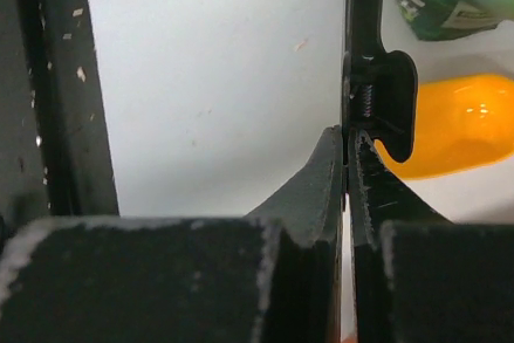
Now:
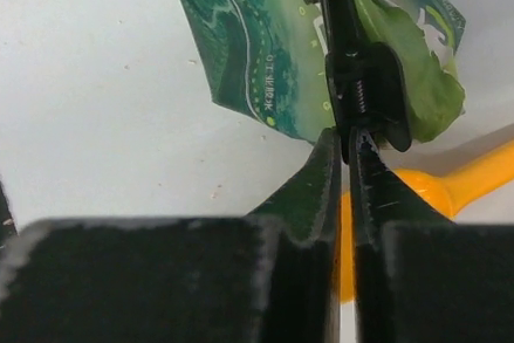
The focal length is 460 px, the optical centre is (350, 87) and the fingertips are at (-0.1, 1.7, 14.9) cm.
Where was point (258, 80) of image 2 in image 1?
out of view
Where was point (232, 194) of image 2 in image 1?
[316, 52]
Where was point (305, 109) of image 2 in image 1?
out of view
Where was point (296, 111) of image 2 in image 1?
out of view
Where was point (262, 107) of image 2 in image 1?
out of view
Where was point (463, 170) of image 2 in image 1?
out of view
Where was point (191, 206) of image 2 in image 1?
[273, 52]
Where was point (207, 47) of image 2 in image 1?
out of view
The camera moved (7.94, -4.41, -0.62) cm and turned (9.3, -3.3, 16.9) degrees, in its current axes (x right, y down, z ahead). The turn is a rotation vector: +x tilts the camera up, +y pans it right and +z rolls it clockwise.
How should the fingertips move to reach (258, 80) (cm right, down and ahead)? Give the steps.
In image 1: out of view, so can't triangulate
Estimated depth ≈ 22.4 cm
Right of the camera = (x − centre x) × depth / focal length = (258 − 350) × 22.4 / 460 = -4.5 cm
Down from the camera = (y − centre y) × depth / focal length = (80 − 87) × 22.4 / 460 = -0.3 cm
From the fingertips = (right, down, depth) − fingertips = (-4.5, -0.3, 22.4) − (-0.1, 1.7, 14.9) = (-4.4, -2.0, 7.5) cm
Between the fingers? no
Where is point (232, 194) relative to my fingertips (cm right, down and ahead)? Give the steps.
In image 1: (316, 52)
Lens distortion: small
With the camera's turn undone = (316, 52) rotated by (-9.3, 3.3, -16.9) degrees = (344, 133)
Parallax in x = 344 − 232 = 112 px
Pixels from centre = 344 − 350 = -6 px
Depth = (focal length × move right − pixels from centre × move ahead) / parallax = (460 × 7.94 − (-6) × (-0.62)) / 112 = (3652.4 − 3.72) / 112 = 3648.68 / 112 = 32.6 cm
Right of the camera = (x − centre x) × depth / focal length = (232 − 350) × 32.6 / 460 = -8.4 cm
Down from the camera = (y − centre y) × depth / focal length = (194 − 87) × 32.6 / 460 = 7.6 cm
From the fingertips = (right, down, depth) − fingertips = (-8.4, 7.6, 32.6) − (-0.1, 1.7, 14.9) = (-8.3, 5.9, 17.7) cm
Between the fingers? no
